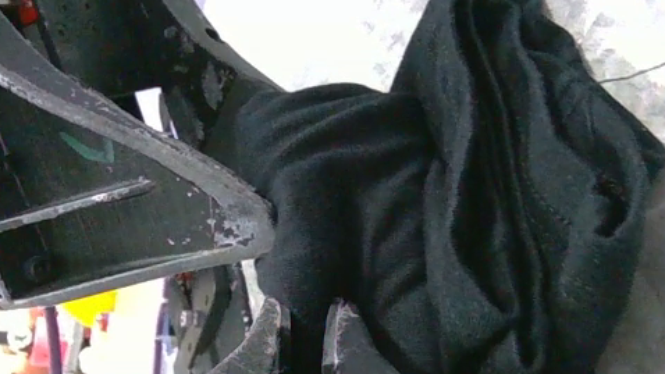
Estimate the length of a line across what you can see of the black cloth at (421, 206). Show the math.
True size ≈ 8.3 cm
Edge pixels: (271, 250), (656, 140)
Apparent size = √((656 − 271)² + (250 − 140)²) = 400 px
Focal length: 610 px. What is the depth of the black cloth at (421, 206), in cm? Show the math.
Distance from the camera = focal length × true size / apparent size = 610 × 8.3 / 400 = 12.7 cm
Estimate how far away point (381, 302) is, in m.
0.132
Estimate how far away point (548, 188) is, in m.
0.109
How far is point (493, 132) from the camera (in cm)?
12.3
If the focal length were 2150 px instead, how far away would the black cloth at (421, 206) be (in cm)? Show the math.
Distance from the camera = focal length × true size / apparent size = 2150 × 8.3 / 400 = 44.6 cm
